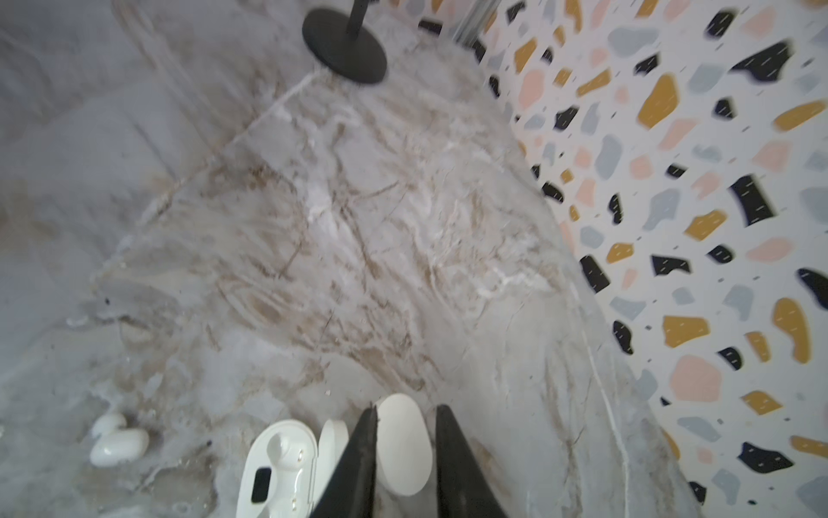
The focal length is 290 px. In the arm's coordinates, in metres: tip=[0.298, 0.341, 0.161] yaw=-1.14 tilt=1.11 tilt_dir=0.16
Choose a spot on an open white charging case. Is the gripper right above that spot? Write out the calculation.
Open white charging case: at (277, 466)
Going straight down, the gripper lands at: (311, 438)
Offset right in the picture ≈ -0.017 m
Offset up in the picture ≈ -0.014 m
Picture right, in the arm's axes = (cos(yaw), sin(yaw)) = (cos(-1.14), sin(-1.14)) = (0.418, -0.909)
Picture up, in the arm's axes = (-sin(yaw), cos(yaw)) = (0.909, 0.418)
Move = offset right × picture right + offset up × picture up = -0.017 × (0.418, -0.909) + (-0.014) × (0.909, 0.418) = (-0.020, 0.010) m
Target = tip + move = (0.298, 0.341) + (-0.020, 0.010) = (0.278, 0.351) m
Distance to move = √((-0.020)² + 0.010²) = 0.022 m
Lined up (within 0.02 m)? 0.022 ≥ 0.02, so no
